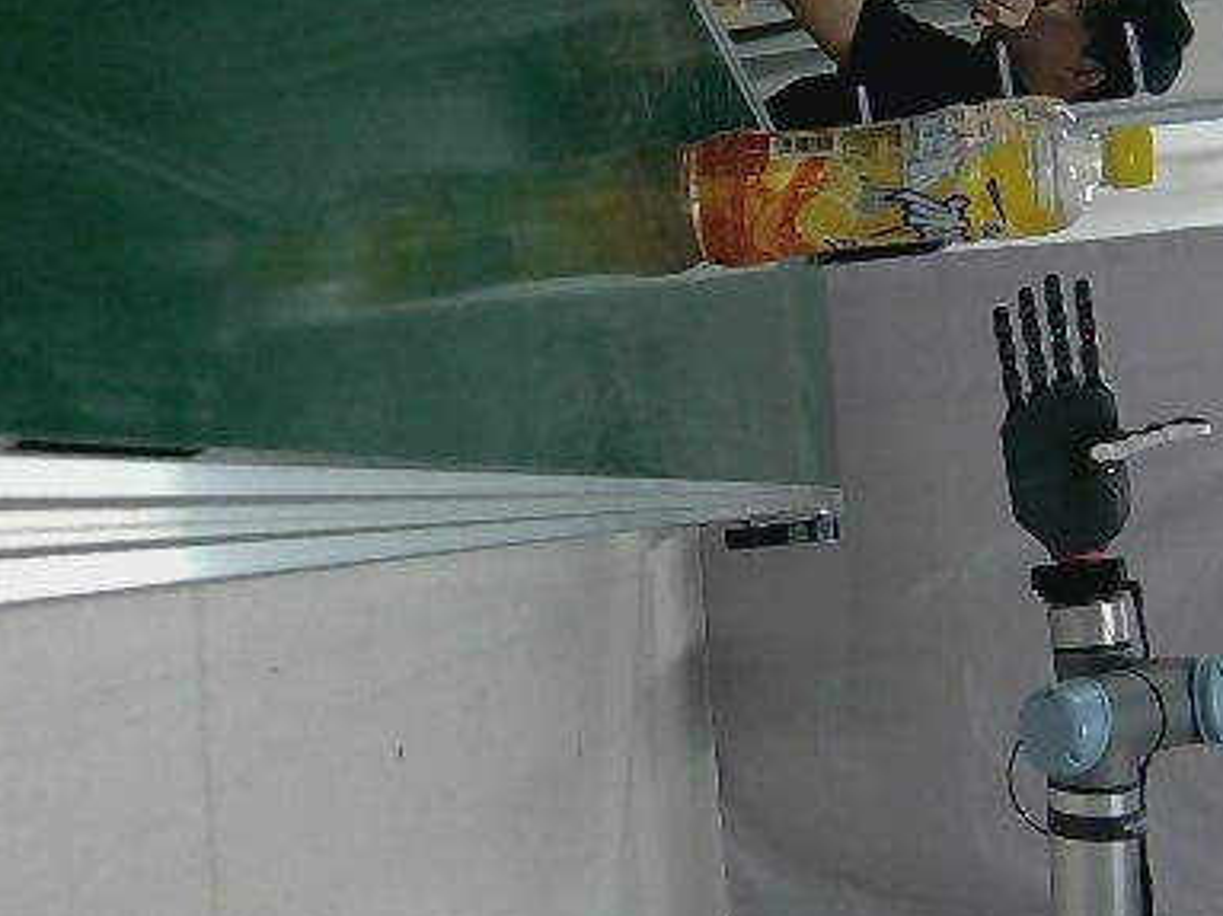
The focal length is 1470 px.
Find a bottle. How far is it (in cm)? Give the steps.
Position in the image: (953, 193)
Opposite edges: (914, 115), (929, 242)
Span in the image = sqrt((929 - 914)^2 + (242 - 115)^2) = 128 px
True span ≈ 6.5 cm
Distance = focal length * true span / span in the image = 1470 * 6.5 / 128 = 74.6 cm
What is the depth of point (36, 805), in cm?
49.7
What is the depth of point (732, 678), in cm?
175.9
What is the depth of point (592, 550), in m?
1.263
